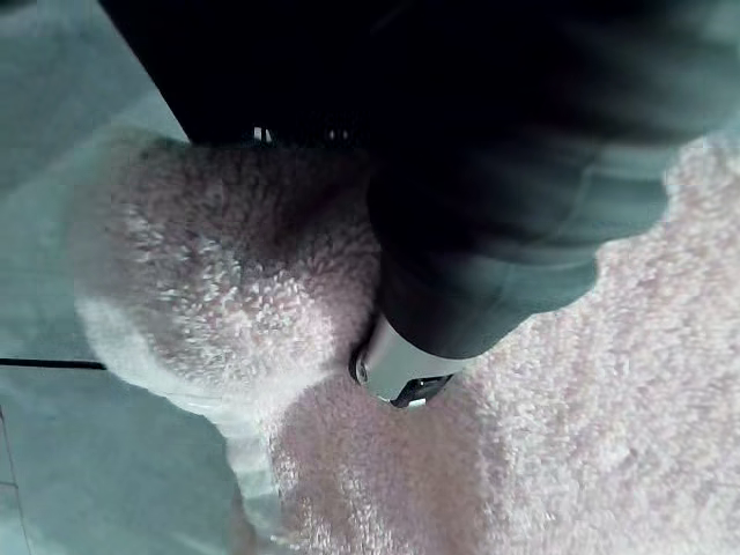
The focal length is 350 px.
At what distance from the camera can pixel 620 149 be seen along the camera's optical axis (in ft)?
0.182

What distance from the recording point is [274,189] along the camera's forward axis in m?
0.076

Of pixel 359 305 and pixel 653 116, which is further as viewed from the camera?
pixel 359 305

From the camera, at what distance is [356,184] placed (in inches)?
3.15

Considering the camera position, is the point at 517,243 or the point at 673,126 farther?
the point at 517,243

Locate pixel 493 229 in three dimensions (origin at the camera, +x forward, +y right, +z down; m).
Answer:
(0.074, 0.024, -0.013)

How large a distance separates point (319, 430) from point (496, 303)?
0.092 meters

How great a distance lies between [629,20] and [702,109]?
0.085ft

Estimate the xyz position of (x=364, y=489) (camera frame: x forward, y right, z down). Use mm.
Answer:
(135, -6, 77)

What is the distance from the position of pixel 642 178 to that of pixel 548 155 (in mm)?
16

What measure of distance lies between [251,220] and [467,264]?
0.046 meters

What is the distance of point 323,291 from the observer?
7.6cm

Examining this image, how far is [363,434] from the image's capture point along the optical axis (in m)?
0.131

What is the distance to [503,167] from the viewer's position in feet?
0.227

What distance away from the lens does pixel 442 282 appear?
7.1 centimetres

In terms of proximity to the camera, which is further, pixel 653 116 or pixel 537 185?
pixel 537 185

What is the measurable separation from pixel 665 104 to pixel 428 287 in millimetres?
45

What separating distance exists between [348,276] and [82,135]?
0.669 feet

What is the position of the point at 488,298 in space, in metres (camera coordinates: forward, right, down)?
(0.073, 0.023, 0.002)

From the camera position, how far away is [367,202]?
0.076 m

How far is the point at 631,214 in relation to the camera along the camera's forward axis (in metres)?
0.072
